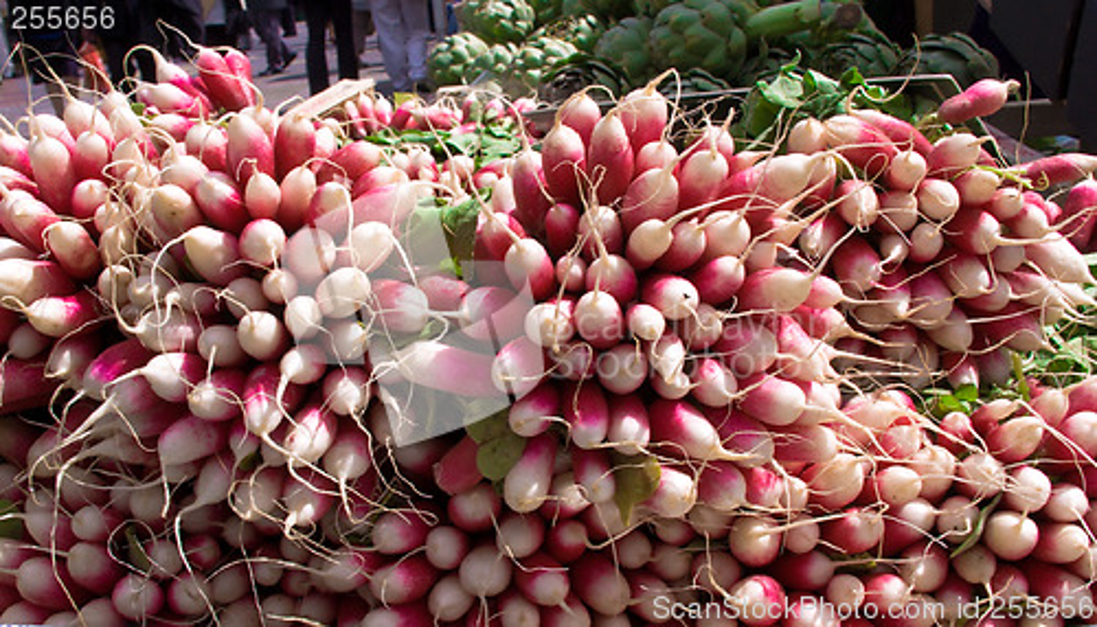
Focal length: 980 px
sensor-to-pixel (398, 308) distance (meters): 0.52
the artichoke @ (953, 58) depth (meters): 0.92
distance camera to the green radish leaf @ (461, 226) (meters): 0.54
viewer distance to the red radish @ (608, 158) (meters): 0.52
